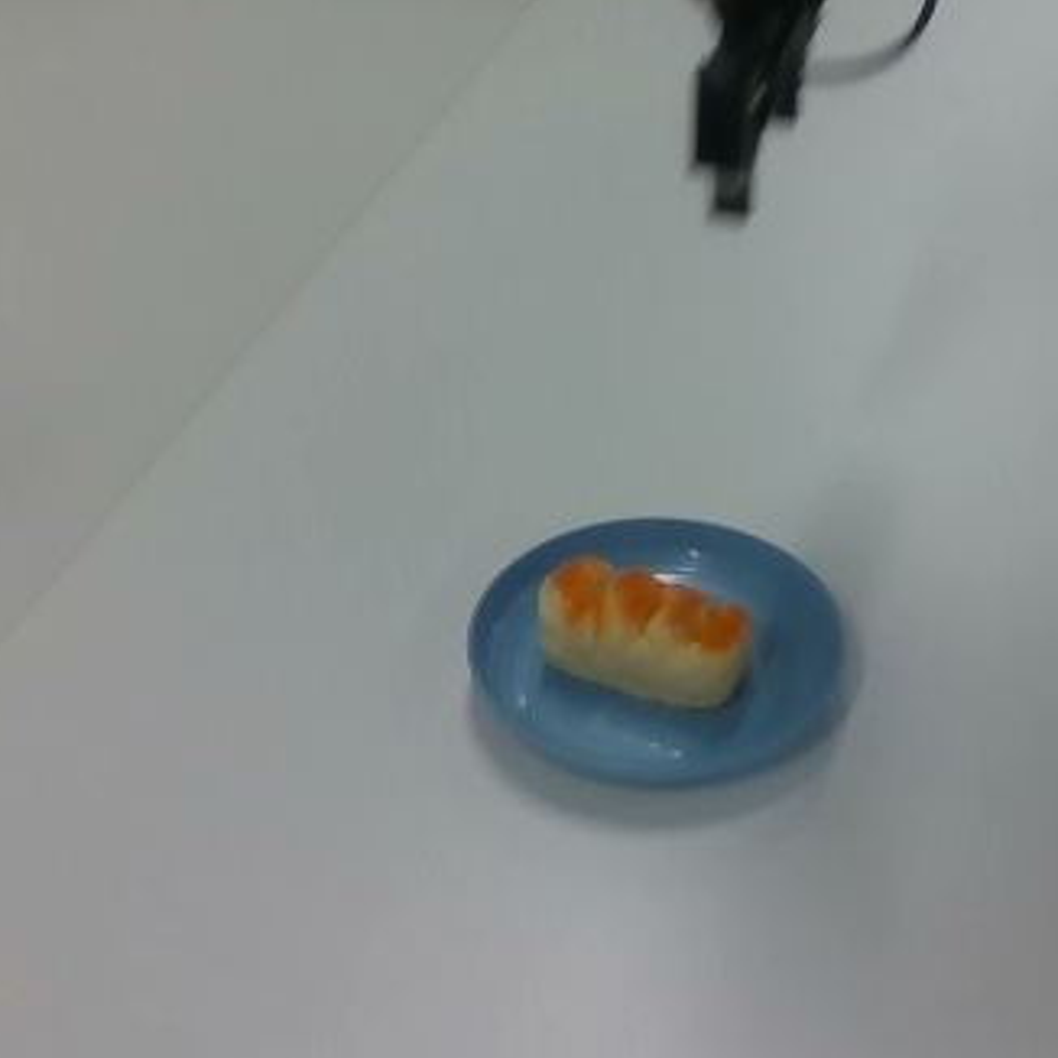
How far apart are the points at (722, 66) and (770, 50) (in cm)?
4.1
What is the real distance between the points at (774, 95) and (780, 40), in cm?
2.7
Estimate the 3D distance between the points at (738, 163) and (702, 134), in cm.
2.2
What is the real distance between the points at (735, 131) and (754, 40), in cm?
4.5
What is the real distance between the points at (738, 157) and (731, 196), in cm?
4.2
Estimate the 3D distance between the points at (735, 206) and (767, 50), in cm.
8.0
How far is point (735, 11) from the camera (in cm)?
93.9
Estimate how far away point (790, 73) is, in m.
1.050
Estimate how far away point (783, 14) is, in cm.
93.7
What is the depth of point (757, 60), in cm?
95.1
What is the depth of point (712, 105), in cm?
94.2
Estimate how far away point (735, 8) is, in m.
0.938
